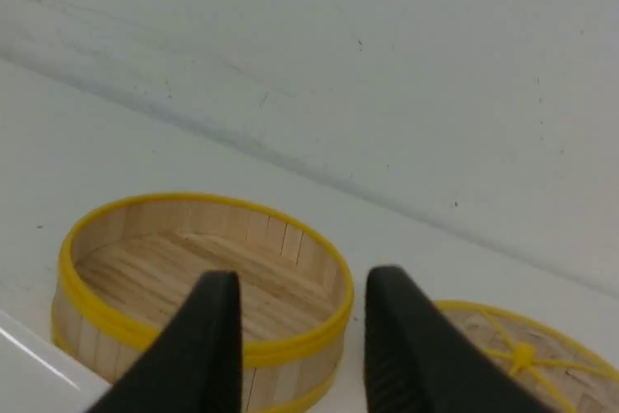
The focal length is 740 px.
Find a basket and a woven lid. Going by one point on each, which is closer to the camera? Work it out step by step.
Basket: pixel (143, 245), depth ≈ 63.2 cm
Woven lid: pixel (575, 383), depth ≈ 55.2 cm
Comparison: 55.2 < 63.2
Closer to the camera: woven lid
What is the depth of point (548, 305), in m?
0.72
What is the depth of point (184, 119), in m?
1.02
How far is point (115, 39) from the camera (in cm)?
105.2
